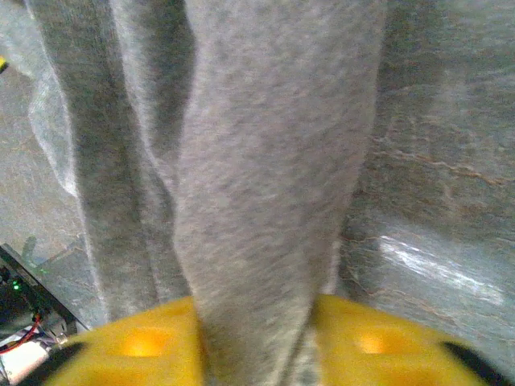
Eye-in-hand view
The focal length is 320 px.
the cloth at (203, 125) along-axis offset from fingertips = 1.9 centimetres
finger alignment to the cloth = Left 1.7 centimetres, up 5.0 centimetres
